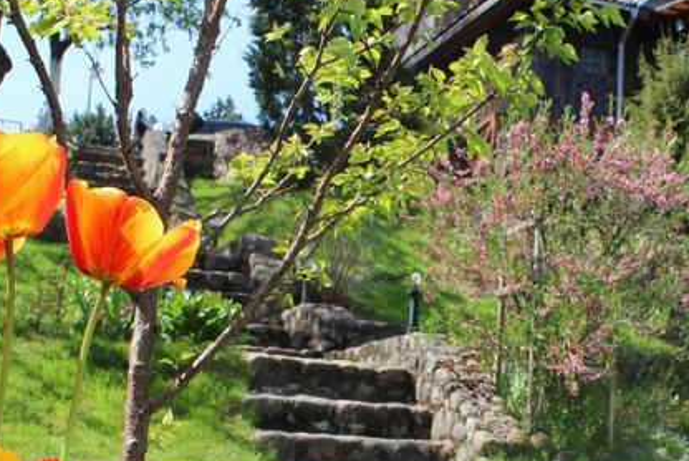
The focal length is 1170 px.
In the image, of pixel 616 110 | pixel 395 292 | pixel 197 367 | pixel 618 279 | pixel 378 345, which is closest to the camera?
pixel 197 367

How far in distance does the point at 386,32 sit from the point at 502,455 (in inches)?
299

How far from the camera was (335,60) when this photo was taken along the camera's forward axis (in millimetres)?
3518

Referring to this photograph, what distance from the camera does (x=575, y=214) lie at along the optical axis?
38.3 feet

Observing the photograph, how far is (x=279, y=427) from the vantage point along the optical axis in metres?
11.3

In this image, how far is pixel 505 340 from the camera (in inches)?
465

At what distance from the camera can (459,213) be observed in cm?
1206

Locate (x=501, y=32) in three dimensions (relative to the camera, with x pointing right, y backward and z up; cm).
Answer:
(290, -2174, 363)

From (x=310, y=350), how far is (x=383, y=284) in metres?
2.47

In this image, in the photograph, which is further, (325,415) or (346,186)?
(325,415)

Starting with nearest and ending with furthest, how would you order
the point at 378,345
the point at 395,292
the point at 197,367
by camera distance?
the point at 197,367, the point at 378,345, the point at 395,292

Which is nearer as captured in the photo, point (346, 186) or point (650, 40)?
point (346, 186)

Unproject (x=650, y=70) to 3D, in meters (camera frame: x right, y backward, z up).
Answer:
(4.32, -16.40, 2.26)

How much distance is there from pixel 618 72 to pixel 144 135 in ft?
39.0

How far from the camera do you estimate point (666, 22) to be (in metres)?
21.2

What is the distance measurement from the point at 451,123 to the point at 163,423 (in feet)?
4.04

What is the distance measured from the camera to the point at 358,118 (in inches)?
143

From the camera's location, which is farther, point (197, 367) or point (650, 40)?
point (650, 40)

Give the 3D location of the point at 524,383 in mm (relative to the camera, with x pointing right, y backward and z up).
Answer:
(1797, -11524, -1529)

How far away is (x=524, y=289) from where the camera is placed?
37.9 ft

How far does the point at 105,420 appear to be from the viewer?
35.5ft

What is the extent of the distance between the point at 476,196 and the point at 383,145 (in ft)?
28.6

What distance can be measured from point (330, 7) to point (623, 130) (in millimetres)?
10511
